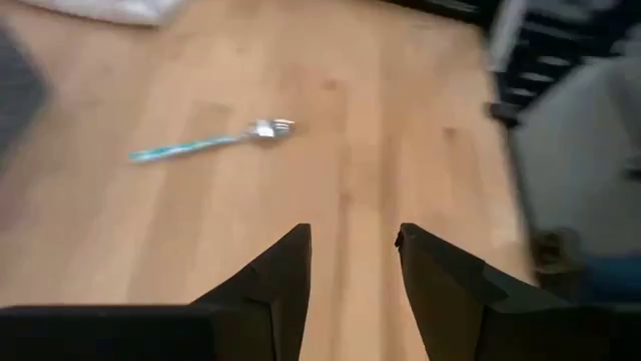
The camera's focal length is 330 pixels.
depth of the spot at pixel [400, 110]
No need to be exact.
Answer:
About 45 cm.
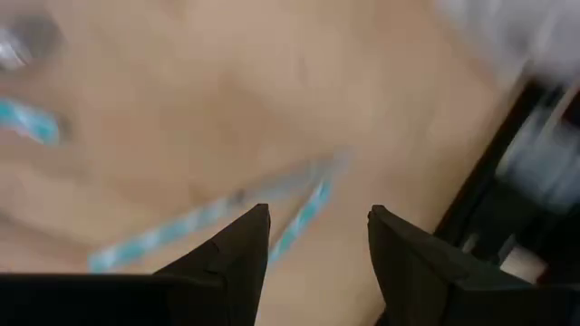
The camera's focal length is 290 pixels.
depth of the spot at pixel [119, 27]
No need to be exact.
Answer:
About 20 cm.
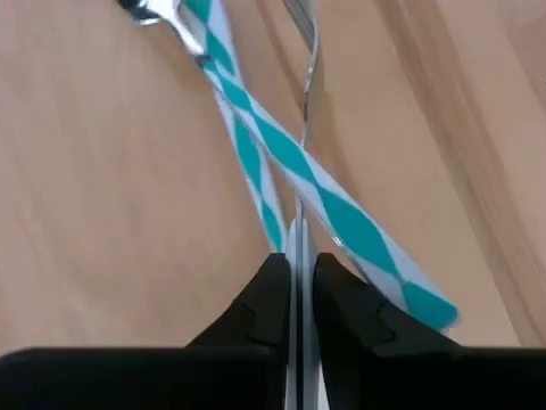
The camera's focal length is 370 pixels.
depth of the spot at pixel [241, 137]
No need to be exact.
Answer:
About 15 cm.
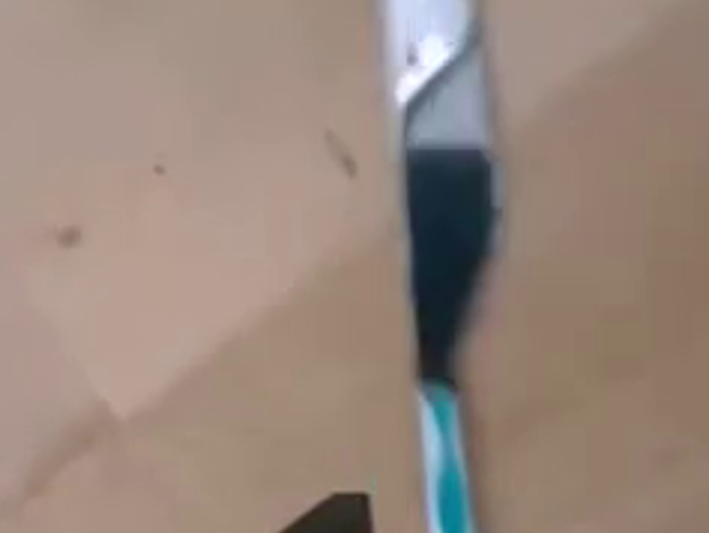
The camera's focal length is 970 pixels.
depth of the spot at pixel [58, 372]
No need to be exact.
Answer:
About 22 cm.
